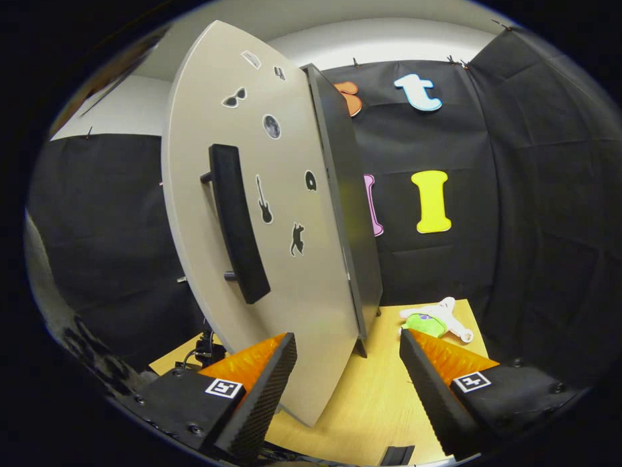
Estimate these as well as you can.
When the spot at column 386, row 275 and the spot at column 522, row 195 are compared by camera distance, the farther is the spot at column 386, row 275.
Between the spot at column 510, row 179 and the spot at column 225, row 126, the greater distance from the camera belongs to the spot at column 510, row 179.
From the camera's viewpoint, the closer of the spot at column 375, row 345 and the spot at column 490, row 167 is the spot at column 375, row 345.
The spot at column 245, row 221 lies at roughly 17.0 cm from the camera.
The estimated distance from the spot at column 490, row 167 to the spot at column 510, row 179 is 12.6 cm.
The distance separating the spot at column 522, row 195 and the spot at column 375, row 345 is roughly 86.4 cm.
